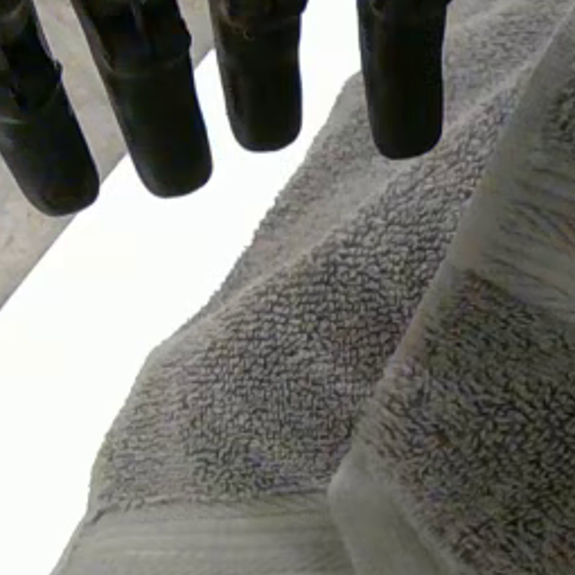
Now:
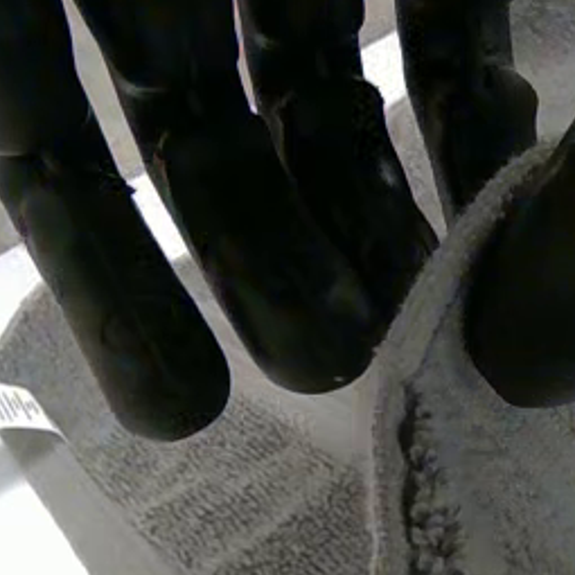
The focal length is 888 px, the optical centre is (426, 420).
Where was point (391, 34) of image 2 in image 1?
hidden
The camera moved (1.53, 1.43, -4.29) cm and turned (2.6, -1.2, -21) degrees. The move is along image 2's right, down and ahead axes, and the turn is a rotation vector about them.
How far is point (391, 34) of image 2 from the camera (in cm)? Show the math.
Same point in image 1: hidden, so can't triangulate
Depth: about 73.5 cm
